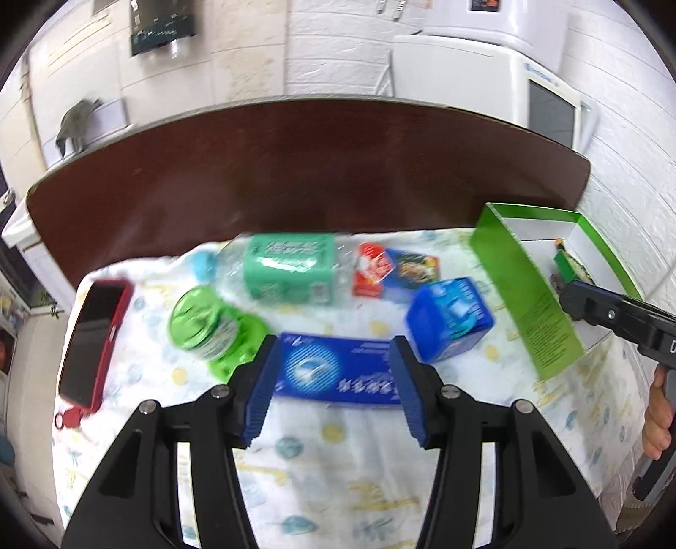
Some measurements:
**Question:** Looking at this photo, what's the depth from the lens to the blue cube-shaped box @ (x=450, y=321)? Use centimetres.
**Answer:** around 17.8 cm

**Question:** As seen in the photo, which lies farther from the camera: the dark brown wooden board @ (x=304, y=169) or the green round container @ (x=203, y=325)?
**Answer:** the dark brown wooden board

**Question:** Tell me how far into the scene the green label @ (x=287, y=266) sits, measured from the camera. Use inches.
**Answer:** around 8.2 in

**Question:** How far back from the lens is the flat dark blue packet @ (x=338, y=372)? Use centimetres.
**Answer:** around 18.7 cm

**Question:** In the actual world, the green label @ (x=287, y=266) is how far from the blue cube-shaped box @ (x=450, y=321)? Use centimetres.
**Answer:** around 13.4 cm

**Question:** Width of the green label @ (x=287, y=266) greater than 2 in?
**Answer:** yes

